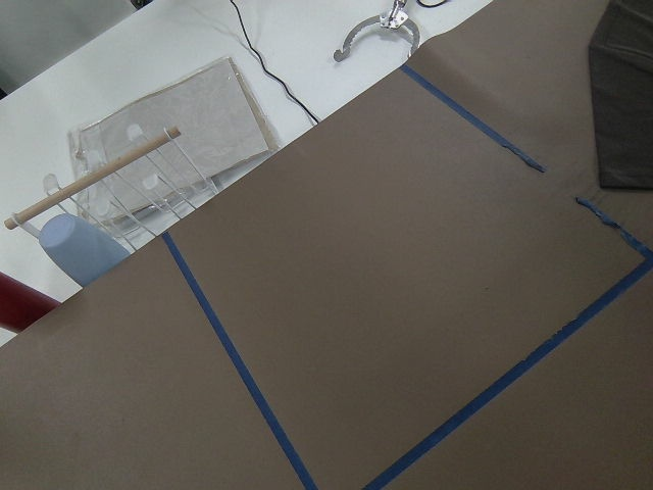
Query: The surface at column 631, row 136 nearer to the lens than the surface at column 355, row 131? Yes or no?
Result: Yes.
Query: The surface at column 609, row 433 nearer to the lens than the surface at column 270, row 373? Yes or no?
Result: Yes.
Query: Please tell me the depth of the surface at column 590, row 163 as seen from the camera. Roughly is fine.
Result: About 21 in.
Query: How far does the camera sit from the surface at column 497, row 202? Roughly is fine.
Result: About 21 in.
